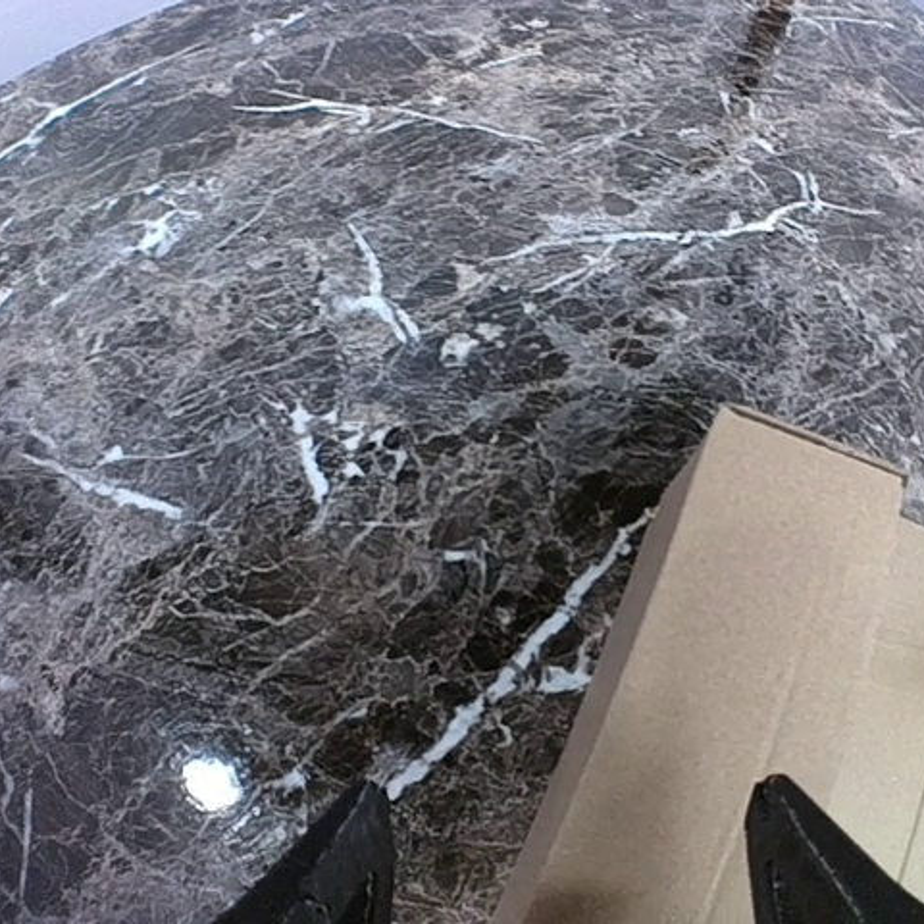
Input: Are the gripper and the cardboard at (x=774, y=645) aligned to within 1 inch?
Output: no
